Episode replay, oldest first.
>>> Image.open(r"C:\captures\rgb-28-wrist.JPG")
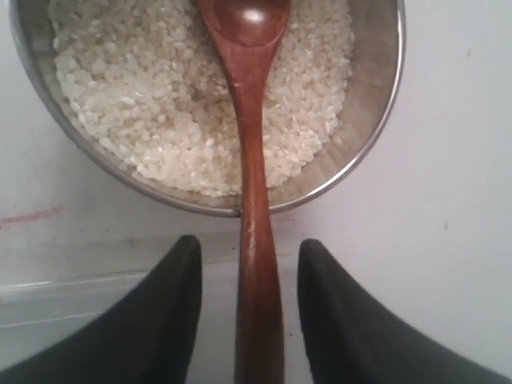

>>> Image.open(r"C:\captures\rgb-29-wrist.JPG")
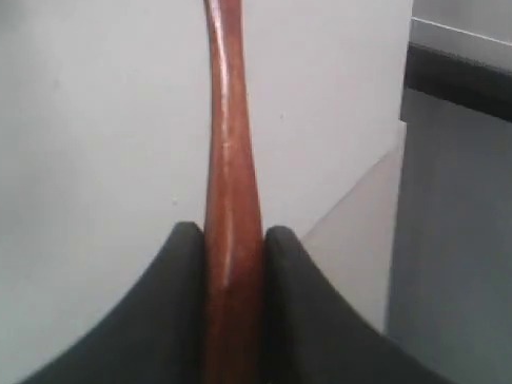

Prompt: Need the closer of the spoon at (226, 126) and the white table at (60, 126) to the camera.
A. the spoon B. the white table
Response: A

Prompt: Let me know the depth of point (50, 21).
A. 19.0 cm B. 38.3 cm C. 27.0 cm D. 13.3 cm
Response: C

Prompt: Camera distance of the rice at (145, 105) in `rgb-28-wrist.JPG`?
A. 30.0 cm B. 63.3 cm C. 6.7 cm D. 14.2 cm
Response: D

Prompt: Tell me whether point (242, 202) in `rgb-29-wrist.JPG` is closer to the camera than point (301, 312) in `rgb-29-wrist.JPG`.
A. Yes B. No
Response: B

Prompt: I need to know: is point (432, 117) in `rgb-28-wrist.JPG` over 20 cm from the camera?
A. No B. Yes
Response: B

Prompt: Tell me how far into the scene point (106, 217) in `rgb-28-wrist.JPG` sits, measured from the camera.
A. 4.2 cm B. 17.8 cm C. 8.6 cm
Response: B

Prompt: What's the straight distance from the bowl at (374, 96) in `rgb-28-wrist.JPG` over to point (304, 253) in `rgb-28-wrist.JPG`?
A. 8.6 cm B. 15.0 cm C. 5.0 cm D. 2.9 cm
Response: A

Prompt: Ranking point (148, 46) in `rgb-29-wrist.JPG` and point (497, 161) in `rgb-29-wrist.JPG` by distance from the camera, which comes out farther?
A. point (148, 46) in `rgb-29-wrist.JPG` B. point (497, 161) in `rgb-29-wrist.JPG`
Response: B

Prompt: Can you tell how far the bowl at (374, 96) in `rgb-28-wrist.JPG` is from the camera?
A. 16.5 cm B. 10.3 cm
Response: A

